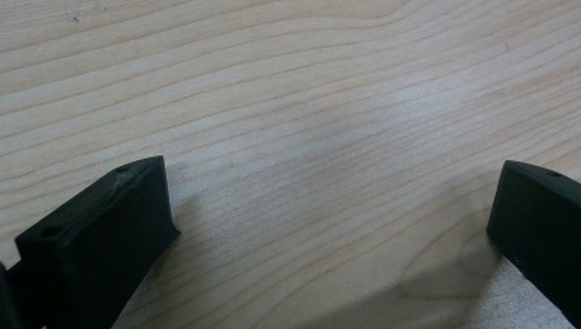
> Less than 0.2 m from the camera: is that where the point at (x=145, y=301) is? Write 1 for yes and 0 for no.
1
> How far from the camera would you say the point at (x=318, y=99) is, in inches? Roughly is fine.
5
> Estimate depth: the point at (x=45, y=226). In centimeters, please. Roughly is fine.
6
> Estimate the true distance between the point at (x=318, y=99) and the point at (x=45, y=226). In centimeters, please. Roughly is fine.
8
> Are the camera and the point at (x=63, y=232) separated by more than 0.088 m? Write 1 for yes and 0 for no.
0
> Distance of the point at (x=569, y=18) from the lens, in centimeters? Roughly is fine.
13
